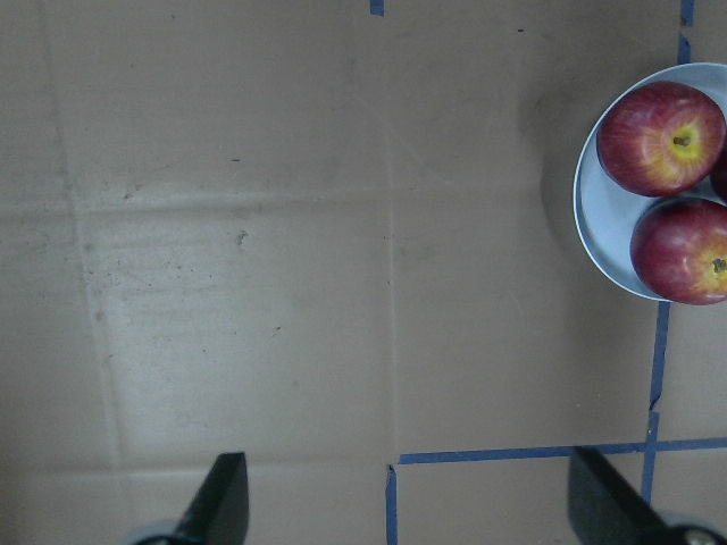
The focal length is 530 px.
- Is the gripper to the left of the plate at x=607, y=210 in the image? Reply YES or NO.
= YES
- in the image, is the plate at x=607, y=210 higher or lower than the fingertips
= higher
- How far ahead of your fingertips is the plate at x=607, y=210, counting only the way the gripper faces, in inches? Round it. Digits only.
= 11
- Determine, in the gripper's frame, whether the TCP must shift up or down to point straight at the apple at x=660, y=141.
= up
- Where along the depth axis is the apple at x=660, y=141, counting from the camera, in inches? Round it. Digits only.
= 14
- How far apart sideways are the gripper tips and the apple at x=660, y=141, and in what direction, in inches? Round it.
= right 7
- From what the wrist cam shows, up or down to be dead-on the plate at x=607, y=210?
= up
